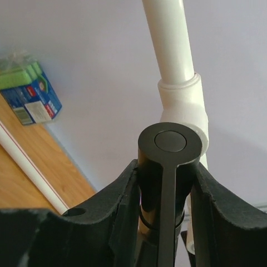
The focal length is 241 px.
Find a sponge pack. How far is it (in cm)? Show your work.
Location: (26, 92)
Endpoints: (6, 100), (46, 76)
Span in pixels = sqrt((46 - 6)**2 + (100 - 76)**2) = 47 px
True span ~ 9.4 cm
Depth = focal length * true span / span in pixels = 241 * 9.4 / 47 = 48.2 cm
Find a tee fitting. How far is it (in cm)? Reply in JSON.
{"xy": [184, 103], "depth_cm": 18.0}
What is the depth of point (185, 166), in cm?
10.6
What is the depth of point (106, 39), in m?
0.491
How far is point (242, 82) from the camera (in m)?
0.578
